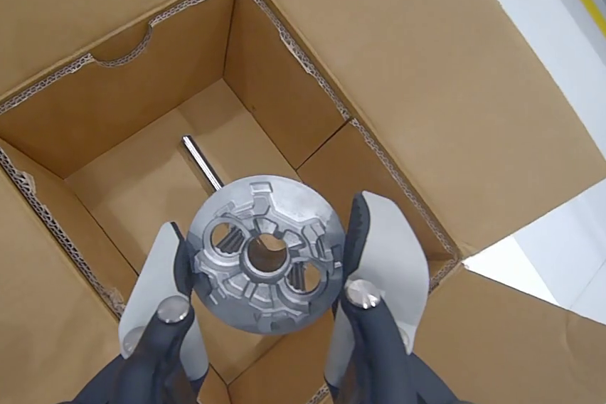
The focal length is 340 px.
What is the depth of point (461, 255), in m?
0.28
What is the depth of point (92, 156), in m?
0.37
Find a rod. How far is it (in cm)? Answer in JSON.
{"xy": [199, 162], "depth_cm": 38.9}
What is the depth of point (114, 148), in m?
0.38
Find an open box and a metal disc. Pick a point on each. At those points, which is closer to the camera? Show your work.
Open box: pixel (404, 43), depth ≈ 25.1 cm
Metal disc: pixel (232, 255), depth ≈ 11.8 cm
Comparison: 11.8 < 25.1
Closer: metal disc
